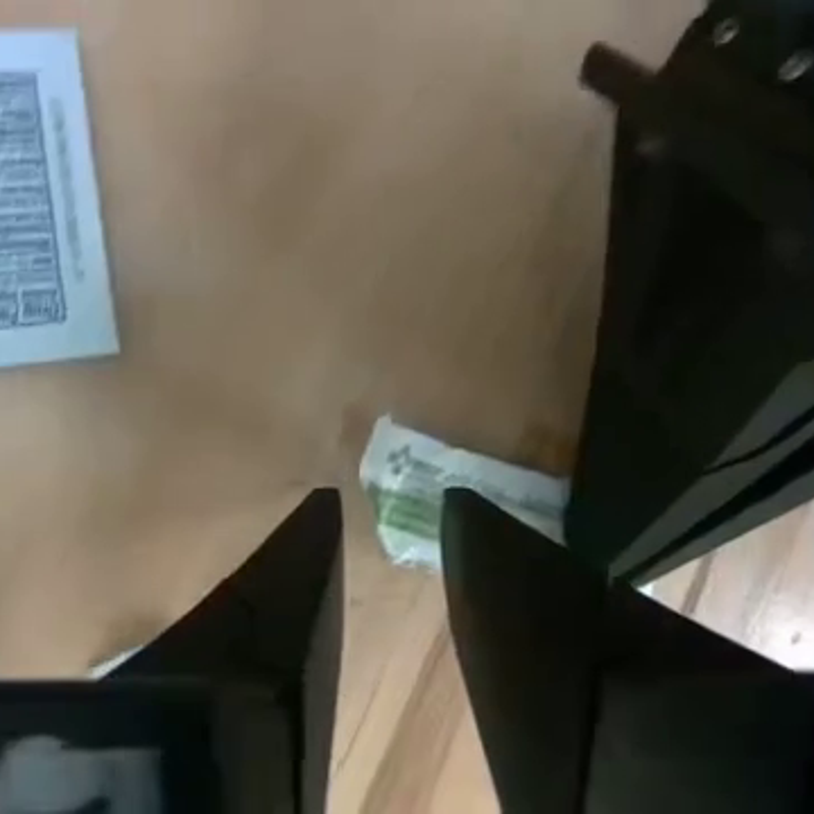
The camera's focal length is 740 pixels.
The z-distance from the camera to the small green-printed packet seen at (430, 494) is 123 mm.
